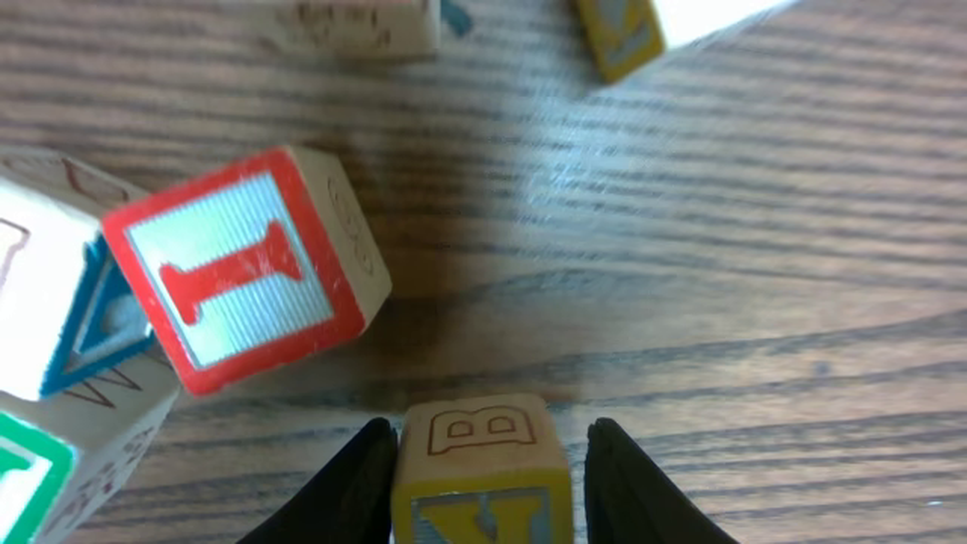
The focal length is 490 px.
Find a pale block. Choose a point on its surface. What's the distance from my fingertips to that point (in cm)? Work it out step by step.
Where the fingertips would meet: pixel (480, 446), depth ≈ 9.5 cm
Pale block: pixel (481, 484), depth ≈ 7.7 cm
Ahead = object depth − fingertip depth = 7.7 − 9.5 = -1.8 cm
Right of the fingertips ≈ 0.0 cm
Down from the fingertips ≈ -0.1 cm
Total distance = √(ahead² + right² + down²) = √((-1.8)² + 0.0² + (-0.1)²) = 1.8 cm
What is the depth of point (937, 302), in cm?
10.9
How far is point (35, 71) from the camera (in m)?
0.093
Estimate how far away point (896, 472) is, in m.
0.116
